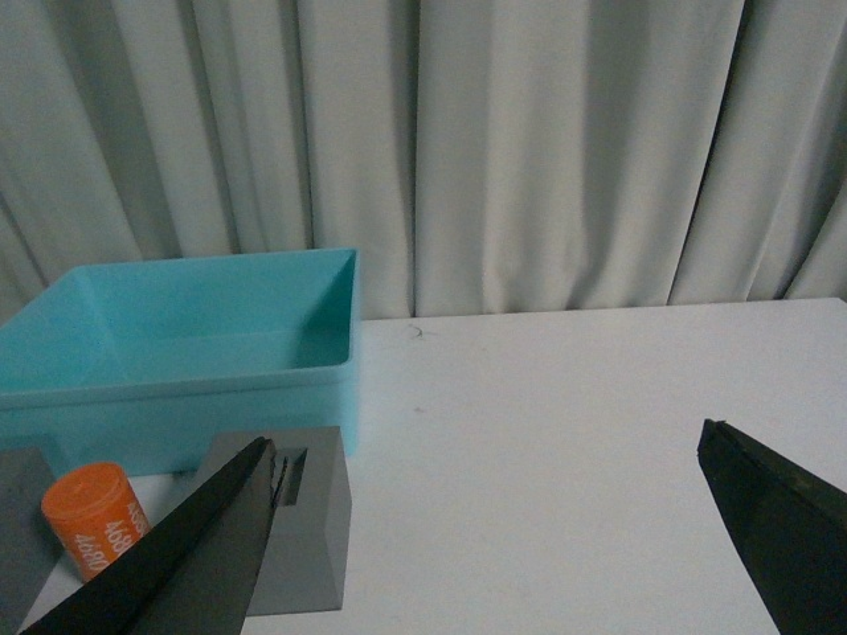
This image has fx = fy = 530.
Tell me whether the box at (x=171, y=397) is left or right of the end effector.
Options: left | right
left
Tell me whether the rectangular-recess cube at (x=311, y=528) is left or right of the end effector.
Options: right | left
left
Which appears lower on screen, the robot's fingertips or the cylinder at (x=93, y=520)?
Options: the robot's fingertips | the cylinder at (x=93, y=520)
the cylinder at (x=93, y=520)
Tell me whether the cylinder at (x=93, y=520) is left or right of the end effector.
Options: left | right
left
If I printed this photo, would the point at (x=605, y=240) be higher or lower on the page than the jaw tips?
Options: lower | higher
higher
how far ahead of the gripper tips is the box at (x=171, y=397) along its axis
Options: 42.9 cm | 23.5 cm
23.5 cm
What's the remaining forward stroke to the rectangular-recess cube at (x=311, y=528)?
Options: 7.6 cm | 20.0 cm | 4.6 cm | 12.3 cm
12.3 cm
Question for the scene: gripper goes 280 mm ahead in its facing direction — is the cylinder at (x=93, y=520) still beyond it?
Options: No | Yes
No
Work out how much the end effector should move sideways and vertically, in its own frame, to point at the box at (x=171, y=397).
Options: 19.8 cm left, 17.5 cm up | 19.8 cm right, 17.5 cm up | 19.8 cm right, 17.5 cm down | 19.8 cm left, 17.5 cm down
19.8 cm left, 17.5 cm down
